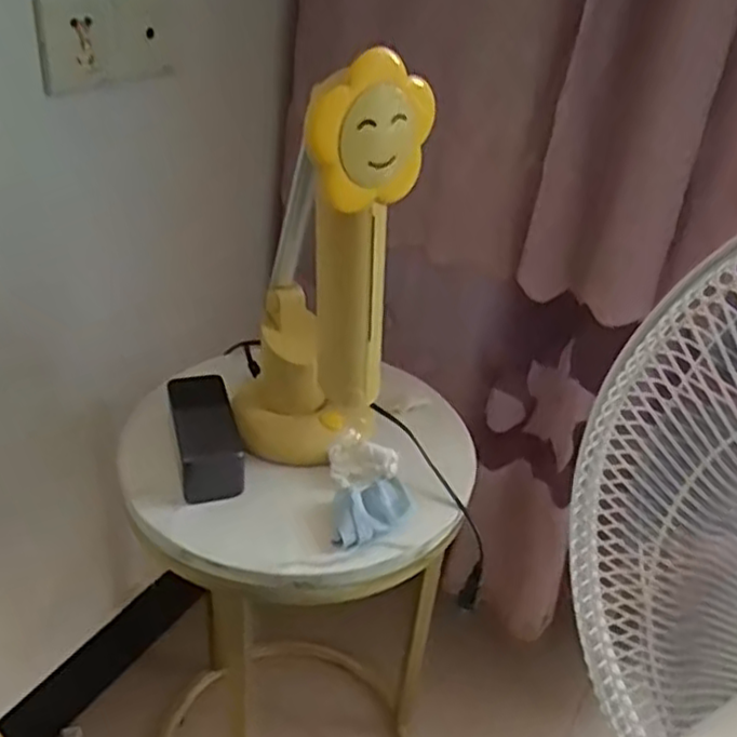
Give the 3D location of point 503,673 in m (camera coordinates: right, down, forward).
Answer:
(0.182, 0.414, 1.043)

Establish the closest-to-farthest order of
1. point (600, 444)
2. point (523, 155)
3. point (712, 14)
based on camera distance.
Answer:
point (600, 444) < point (712, 14) < point (523, 155)

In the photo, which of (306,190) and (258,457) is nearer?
(306,190)

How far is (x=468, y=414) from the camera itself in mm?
996

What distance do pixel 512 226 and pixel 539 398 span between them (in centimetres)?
23.0

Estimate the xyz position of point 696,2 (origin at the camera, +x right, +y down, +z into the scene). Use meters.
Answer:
(0.318, -0.355, 0.746)

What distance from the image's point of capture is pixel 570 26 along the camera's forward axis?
840mm

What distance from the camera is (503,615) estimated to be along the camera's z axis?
1.037 metres

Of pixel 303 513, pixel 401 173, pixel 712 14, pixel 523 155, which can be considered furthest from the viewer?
pixel 523 155

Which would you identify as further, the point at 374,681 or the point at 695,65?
the point at 374,681

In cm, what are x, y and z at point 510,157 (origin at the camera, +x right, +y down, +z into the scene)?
(16.3, -24.2, 88.1)

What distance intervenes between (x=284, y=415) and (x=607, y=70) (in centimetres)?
49.8

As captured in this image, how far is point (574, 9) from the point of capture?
2.729 feet

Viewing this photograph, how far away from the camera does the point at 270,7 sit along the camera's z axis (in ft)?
2.802

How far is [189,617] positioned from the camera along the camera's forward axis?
1.099 meters

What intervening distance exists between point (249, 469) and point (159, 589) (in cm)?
49.3

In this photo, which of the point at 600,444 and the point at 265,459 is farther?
the point at 265,459

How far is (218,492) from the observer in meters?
0.651

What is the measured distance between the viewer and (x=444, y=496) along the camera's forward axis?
692 mm

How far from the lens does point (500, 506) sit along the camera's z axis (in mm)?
1036

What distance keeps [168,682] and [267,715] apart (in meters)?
0.143

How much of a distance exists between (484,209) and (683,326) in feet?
1.760

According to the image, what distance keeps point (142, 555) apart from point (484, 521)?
46.1cm
